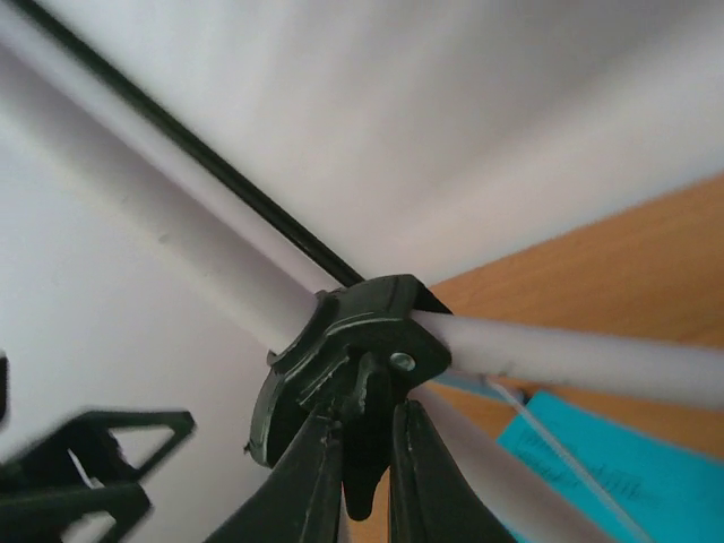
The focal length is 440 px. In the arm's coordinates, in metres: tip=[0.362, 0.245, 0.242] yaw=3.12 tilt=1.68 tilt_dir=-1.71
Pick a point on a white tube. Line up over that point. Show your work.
White tube: pixel (511, 491)
Going straight down, the gripper lands: below the image
Error right in the image ≈ -0.017 m
Error up in the image ≈ 0.063 m
Image right, in the arm's axes = (cos(yaw), sin(yaw)) = (cos(3.12), sin(3.12)) = (-1.000, 0.022)
Image up, in the arm's axes = (-sin(yaw), cos(yaw)) = (-0.022, -1.000)
Move = error right × image right + error up × image up = -0.017 × (-1.000, 0.022) + 0.063 × (-0.022, -1.000) = (0.016, -0.063) m
Target = tip + move = (0.362, 0.245) + (0.016, -0.063) = (0.378, 0.182) m
Distance to move = √(0.016² + (-0.063)²) = 0.065 m
Already lined up (within 0.02 m)? 0.065 ≥ 0.02, so no
